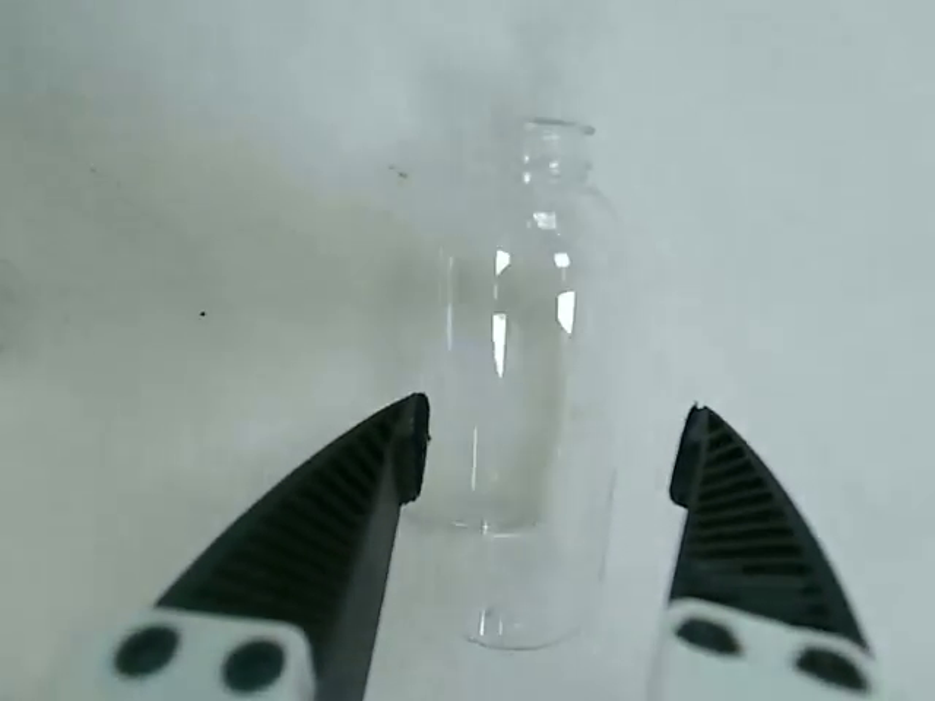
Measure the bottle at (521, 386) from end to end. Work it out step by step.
Physical span ≈ 14.0 cm
Edges: (499, 646), (544, 119)
Apparent span = √((544 − 499)² + (646 − 119)²) = 529 px
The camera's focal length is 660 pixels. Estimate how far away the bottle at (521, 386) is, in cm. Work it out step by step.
Distance = focal length × physical span ÷ apparent span = 660 × 14.0 ÷ 529 = 17.5 cm
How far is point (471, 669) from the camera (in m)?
0.186
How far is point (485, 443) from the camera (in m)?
0.170
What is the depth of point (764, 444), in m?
0.177
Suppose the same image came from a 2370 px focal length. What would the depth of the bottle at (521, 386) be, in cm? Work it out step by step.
Distance = focal length × physical span ÷ apparent span = 2370 × 14.0 ÷ 529 = 62.7 cm
